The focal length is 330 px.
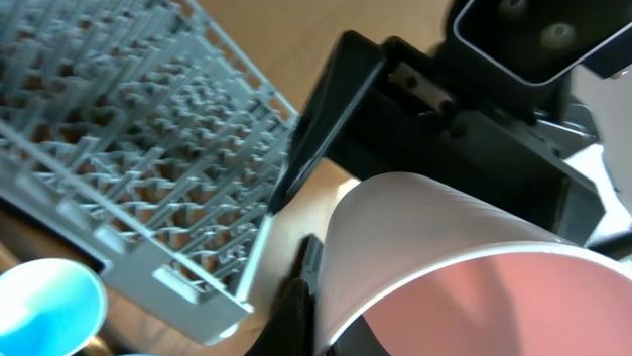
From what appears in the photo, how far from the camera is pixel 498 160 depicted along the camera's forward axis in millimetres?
141

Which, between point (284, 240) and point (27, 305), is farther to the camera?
point (284, 240)

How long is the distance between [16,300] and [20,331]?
0.028m

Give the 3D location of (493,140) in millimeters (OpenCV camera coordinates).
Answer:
(76, -16, 139)

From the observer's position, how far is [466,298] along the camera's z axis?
0.378ft

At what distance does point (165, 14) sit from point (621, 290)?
732 mm

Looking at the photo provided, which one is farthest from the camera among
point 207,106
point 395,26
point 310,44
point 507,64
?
point 310,44

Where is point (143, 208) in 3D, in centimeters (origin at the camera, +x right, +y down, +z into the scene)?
(-22.4, 3.9, 42.3)

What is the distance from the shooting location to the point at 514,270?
0.320 ft

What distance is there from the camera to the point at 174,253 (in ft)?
1.083

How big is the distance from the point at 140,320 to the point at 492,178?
0.388 m

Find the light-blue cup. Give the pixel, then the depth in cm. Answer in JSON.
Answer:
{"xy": [42, 310], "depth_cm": 27.0}

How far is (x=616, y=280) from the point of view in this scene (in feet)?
0.250

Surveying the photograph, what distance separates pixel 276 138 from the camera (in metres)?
0.714

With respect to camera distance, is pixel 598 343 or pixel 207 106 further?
pixel 207 106

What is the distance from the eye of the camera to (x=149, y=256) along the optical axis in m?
0.330

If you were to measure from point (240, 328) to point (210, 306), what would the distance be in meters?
0.123

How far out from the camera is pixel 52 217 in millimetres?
308
